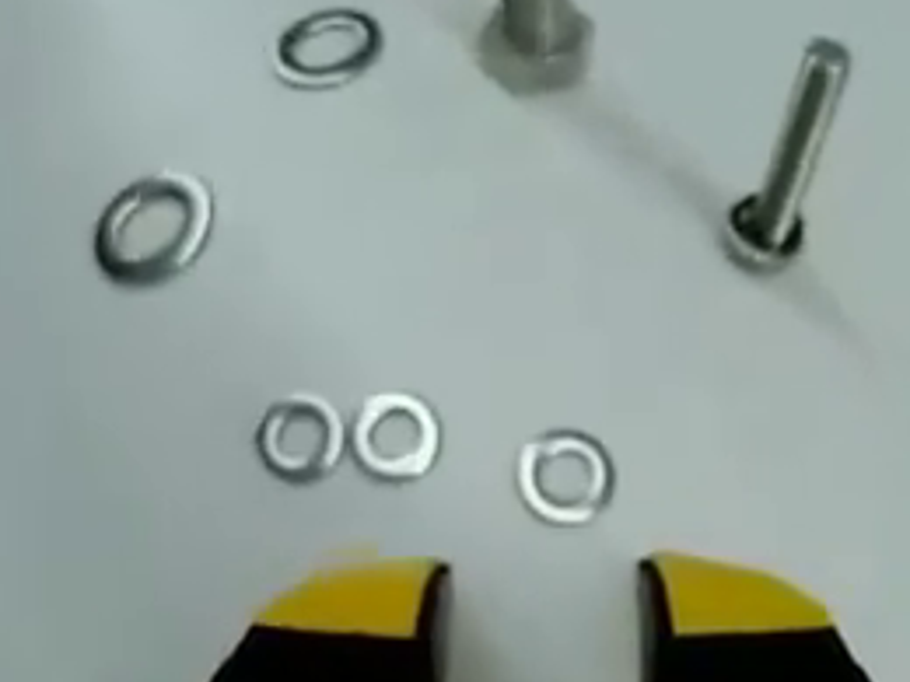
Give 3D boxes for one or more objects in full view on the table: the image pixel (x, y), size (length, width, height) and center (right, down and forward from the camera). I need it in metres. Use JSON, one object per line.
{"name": "silver metal screw", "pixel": [764, 229], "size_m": [0.017, 0.012, 0.060], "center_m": [0.068, -0.033, 0.140]}

